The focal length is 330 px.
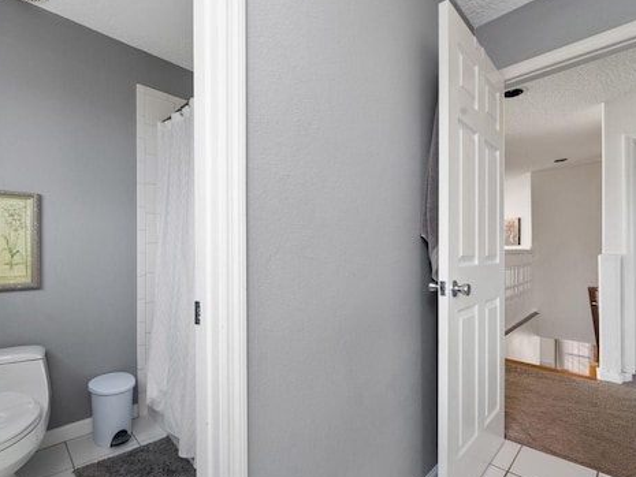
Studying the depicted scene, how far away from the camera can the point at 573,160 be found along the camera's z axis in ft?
15.7

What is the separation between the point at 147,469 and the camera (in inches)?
62.2

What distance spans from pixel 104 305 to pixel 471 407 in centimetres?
212

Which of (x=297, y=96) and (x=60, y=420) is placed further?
(x=60, y=420)

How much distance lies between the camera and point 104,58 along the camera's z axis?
2.04 m

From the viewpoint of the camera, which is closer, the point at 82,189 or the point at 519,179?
the point at 82,189

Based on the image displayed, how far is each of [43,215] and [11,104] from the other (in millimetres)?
591

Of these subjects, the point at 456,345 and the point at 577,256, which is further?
the point at 577,256

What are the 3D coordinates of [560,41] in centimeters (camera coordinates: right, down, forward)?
(119, -97, 173)

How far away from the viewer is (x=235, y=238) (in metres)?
0.75

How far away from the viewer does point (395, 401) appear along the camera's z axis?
130 centimetres

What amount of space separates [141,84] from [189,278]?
142 cm

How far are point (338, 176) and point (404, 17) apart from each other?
0.83 m

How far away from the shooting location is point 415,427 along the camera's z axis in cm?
142

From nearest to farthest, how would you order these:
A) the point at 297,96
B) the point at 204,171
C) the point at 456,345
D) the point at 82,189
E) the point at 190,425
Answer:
the point at 204,171 → the point at 297,96 → the point at 456,345 → the point at 190,425 → the point at 82,189

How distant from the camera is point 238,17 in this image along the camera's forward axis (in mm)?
771

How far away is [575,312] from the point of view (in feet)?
16.1

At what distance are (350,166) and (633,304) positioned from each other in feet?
10.6

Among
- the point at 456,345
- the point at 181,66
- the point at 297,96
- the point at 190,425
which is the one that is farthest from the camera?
the point at 181,66

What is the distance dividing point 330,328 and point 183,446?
4.12 ft

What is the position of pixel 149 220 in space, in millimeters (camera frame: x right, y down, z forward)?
(-1161, -115, 2202)

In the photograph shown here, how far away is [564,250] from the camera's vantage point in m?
5.06

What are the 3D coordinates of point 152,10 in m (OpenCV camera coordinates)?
(-0.94, -1.28, 1.86)
